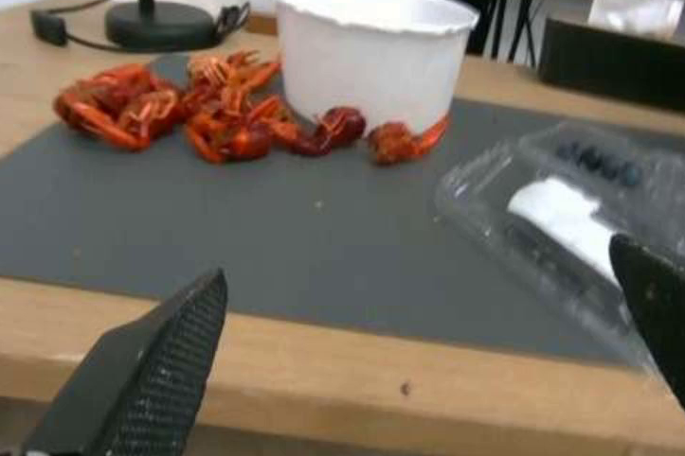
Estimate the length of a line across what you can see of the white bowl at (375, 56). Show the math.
Physical size ≈ 18.1 cm
Edges: (278, 39), (458, 72)
Size in the image = √((458 - 278)² + (72 - 39)²) = 183 px
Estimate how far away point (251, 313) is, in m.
0.26
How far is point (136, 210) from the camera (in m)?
0.32
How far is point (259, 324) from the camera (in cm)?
25.3
